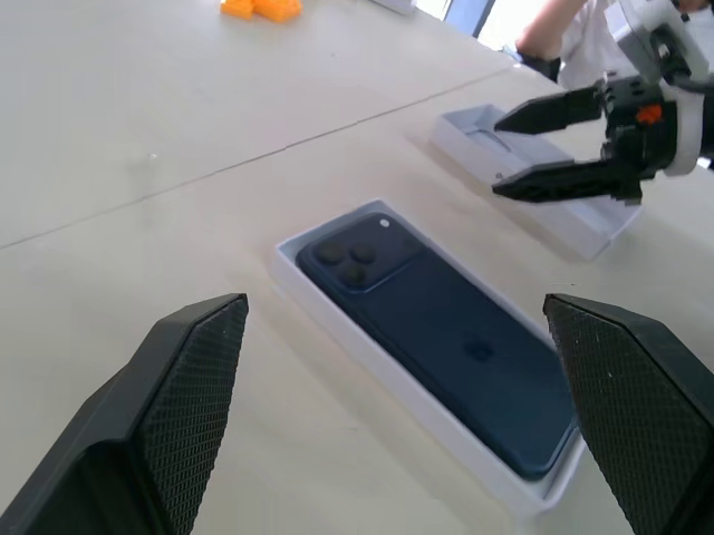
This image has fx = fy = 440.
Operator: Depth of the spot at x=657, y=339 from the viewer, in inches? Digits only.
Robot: 2.8
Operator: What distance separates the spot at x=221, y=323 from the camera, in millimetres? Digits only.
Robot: 87
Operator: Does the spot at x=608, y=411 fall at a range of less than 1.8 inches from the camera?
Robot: No.
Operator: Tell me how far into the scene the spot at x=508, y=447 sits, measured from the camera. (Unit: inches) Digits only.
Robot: 7.4
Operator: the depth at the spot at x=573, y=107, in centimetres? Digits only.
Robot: 32.6
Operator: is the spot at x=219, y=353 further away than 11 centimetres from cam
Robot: No.
